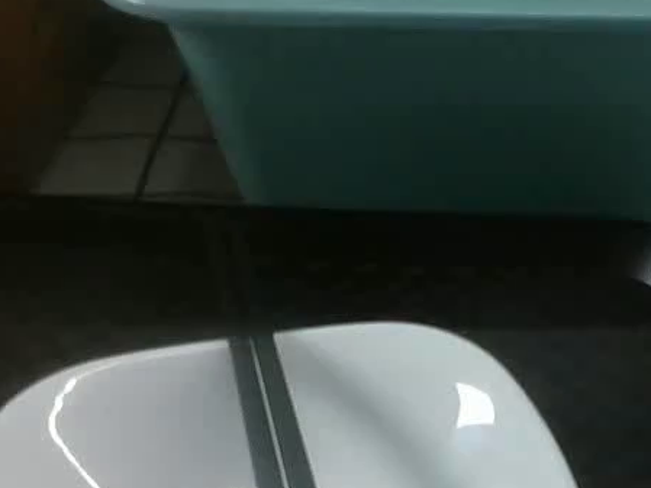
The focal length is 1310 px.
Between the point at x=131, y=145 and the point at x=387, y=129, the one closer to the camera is the point at x=387, y=129.
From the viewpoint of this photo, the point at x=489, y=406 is 30.2cm away.
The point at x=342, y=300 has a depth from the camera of 38.9cm.
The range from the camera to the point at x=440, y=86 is 36.8cm.
